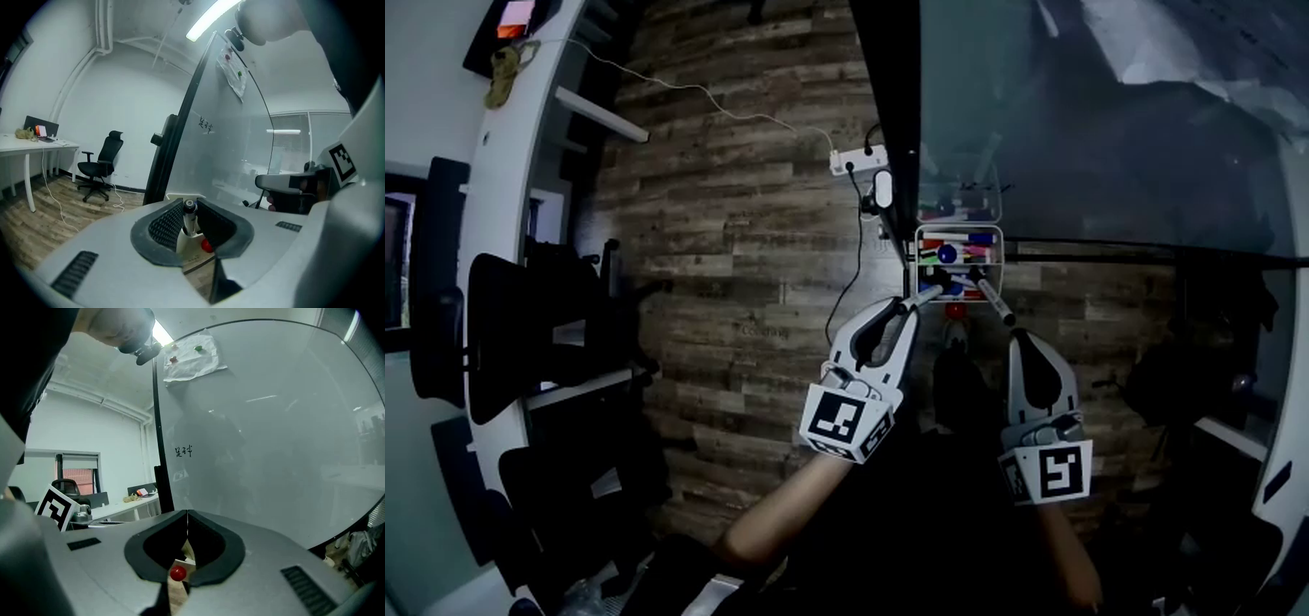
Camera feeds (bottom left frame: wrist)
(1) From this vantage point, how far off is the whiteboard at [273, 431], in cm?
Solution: 17.6
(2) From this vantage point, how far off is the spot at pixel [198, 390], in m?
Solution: 0.235
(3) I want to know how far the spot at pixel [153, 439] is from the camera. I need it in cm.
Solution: 262.3
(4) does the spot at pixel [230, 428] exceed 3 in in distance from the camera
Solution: yep
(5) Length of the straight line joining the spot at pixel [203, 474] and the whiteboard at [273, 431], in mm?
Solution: 184
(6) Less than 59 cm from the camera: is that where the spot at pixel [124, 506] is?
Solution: nope
